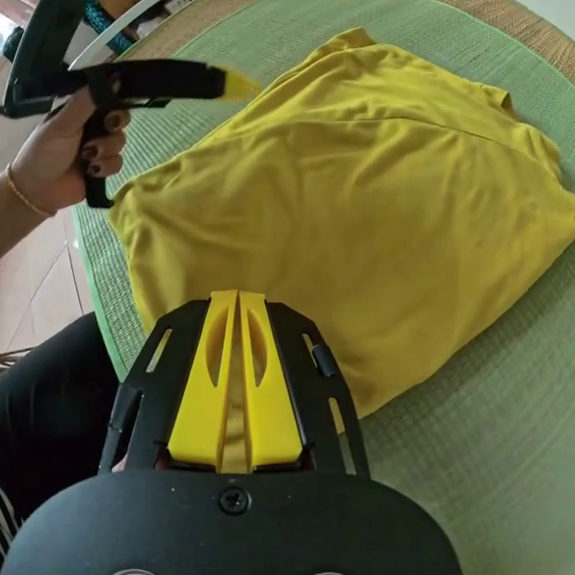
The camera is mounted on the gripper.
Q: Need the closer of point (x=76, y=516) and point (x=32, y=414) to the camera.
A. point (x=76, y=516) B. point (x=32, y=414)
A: A
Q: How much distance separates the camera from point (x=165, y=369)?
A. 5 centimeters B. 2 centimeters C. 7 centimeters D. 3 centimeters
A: C
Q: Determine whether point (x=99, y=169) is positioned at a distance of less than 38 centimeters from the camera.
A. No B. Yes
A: B
